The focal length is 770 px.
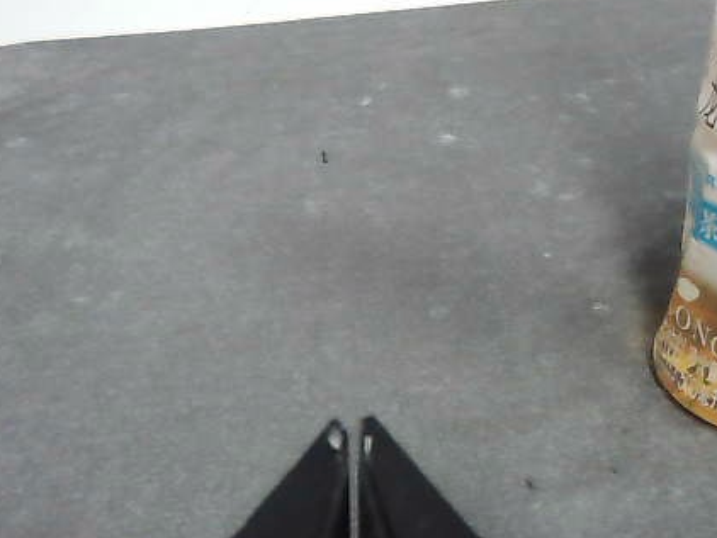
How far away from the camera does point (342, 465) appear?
106 mm

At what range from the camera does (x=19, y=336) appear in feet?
1.200

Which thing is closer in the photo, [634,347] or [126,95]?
[634,347]

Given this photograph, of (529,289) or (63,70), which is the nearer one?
(529,289)

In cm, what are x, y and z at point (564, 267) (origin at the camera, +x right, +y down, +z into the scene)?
(9.9, -0.1, 37.2)

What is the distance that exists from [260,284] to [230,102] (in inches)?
9.72

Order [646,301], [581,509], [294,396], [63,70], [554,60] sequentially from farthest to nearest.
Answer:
1. [63,70]
2. [554,60]
3. [646,301]
4. [294,396]
5. [581,509]

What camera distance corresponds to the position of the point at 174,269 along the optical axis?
40.2cm

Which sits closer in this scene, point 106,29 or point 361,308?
point 361,308

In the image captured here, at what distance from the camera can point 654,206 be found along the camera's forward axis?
40.8 cm

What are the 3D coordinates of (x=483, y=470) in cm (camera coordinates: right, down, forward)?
(4.4, 7.2, 27.6)

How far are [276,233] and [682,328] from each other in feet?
0.718

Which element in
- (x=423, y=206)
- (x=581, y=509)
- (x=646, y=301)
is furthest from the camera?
(x=423, y=206)

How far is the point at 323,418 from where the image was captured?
0.303 meters

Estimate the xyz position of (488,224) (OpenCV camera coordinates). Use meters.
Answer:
(0.069, -0.023, 0.409)

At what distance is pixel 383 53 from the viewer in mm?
642

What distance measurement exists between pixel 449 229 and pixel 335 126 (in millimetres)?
156

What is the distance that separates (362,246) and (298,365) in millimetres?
94

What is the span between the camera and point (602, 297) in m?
0.350

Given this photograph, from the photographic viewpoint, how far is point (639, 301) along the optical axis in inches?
13.62

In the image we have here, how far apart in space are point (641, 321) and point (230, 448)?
0.593 feet

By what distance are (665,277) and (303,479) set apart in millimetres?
298

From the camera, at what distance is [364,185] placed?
0.456 metres
